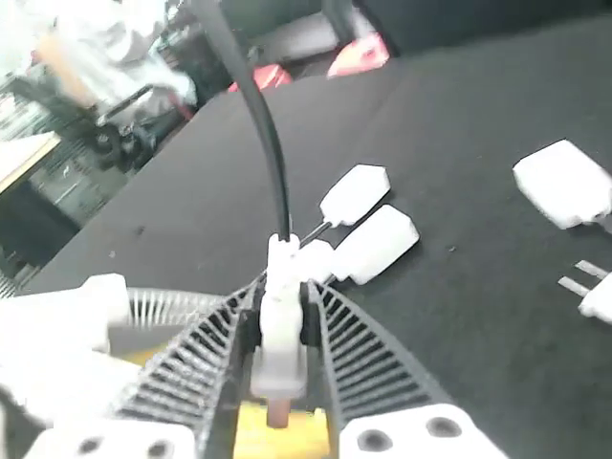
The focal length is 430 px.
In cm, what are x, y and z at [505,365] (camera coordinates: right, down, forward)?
(9.4, 6.6, 20.1)

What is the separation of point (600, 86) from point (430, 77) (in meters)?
0.155

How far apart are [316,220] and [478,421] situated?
19.7 centimetres

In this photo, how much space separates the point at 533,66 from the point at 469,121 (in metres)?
0.074

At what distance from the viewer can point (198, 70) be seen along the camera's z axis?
1748 mm

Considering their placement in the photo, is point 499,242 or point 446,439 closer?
point 446,439

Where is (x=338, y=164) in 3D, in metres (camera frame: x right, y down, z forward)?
(0.034, -0.054, 0.396)

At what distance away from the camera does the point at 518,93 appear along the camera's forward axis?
337 mm

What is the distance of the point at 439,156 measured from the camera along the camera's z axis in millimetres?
330

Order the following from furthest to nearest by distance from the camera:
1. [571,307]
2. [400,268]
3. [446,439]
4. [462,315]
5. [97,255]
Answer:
[97,255], [400,268], [462,315], [571,307], [446,439]

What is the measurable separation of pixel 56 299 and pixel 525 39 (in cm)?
41.3

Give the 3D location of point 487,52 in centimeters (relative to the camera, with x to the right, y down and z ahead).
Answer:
(17.2, -15.8, 40.2)

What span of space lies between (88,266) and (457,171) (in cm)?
42.1

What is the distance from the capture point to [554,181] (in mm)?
234

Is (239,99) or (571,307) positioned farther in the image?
(239,99)

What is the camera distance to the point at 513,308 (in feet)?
0.717

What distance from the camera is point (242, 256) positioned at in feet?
1.213

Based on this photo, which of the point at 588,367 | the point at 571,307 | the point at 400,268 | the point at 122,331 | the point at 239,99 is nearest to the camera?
the point at 122,331

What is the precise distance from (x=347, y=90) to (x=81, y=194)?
1774 millimetres

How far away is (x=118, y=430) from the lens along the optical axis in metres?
0.073

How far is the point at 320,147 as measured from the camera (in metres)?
0.433

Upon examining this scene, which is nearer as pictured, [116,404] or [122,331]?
[116,404]

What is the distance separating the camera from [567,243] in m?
0.228
